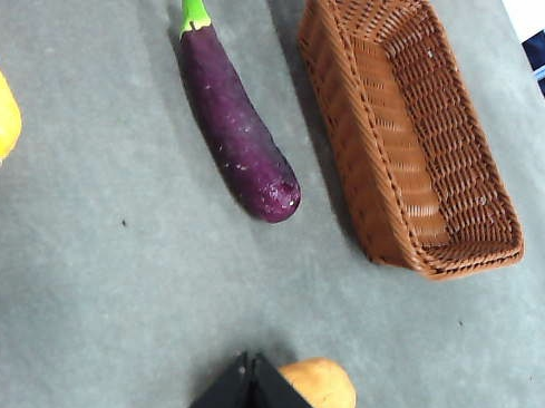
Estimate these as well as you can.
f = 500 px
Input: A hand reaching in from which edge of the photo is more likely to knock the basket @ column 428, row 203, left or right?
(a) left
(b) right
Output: b
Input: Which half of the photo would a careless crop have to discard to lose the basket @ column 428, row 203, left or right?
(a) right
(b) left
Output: a
